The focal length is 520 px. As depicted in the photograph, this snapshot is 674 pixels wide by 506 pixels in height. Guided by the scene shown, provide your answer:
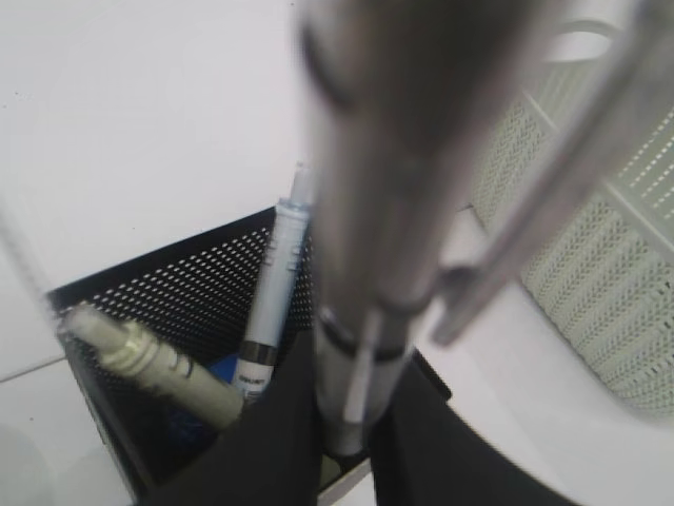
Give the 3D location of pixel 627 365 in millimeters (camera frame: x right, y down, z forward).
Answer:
(133, 60, 241)

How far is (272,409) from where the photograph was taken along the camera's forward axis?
8.6cm

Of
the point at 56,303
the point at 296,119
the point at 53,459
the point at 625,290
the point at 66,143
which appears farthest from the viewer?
the point at 296,119

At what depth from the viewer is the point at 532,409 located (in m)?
0.249

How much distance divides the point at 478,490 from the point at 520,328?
22.9cm

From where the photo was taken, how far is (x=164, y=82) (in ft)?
1.142

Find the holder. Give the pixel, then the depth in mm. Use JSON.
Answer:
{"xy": [159, 306], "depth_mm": 148}

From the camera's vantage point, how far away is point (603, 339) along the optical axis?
247 mm

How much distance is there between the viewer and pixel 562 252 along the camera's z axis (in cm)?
25.1

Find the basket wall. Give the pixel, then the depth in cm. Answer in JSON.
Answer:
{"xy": [600, 264], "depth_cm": 23.3}

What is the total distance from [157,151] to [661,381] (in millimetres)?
284

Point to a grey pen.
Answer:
[396,179]

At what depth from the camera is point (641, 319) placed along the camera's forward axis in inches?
8.77

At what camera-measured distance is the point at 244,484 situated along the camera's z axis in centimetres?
6.5

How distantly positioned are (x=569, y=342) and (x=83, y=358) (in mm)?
243

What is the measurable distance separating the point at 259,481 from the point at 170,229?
0.224 metres

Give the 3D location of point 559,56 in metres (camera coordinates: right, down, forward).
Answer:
(0.136, -0.109, 0.319)

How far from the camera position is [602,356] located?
0.252 meters

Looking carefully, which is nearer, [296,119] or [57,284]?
[57,284]

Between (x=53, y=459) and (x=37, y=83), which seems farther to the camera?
(x=37, y=83)
